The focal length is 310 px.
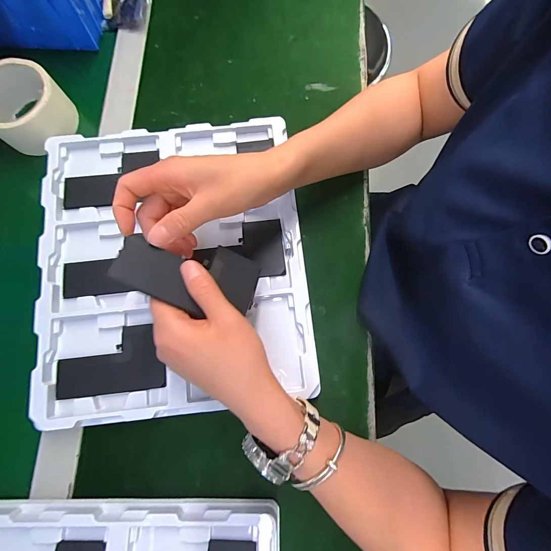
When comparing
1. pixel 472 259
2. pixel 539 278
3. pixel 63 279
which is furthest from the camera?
pixel 63 279

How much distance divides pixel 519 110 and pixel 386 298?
0.17 metres

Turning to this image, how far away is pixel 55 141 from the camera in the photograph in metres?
0.35

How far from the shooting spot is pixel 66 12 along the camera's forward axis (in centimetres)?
37.0

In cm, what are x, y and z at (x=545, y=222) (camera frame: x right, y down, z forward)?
(14.6, -2.9, 16.6)

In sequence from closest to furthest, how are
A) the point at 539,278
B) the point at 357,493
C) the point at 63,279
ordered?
the point at 539,278
the point at 357,493
the point at 63,279

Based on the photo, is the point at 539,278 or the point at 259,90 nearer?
the point at 539,278

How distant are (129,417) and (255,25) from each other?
1.703 feet

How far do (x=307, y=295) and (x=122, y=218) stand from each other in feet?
0.61

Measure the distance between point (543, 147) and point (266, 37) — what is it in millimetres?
392

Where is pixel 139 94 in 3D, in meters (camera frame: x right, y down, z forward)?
(-0.177, -0.236, 0.398)

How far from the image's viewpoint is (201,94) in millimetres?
397

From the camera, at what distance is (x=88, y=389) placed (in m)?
0.30

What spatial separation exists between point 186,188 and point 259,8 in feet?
1.23

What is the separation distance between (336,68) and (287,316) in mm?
336

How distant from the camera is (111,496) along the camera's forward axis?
0.30 m

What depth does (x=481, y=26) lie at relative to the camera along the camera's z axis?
0.25 metres

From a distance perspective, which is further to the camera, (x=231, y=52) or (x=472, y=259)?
(x=231, y=52)

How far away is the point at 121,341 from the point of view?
0.31 m

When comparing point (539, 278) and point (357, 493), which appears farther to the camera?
point (357, 493)

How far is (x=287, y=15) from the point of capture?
42.8cm

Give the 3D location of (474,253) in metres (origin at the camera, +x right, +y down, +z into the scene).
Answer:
(0.141, -0.016, 0.216)

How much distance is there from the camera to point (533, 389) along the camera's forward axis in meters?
0.18
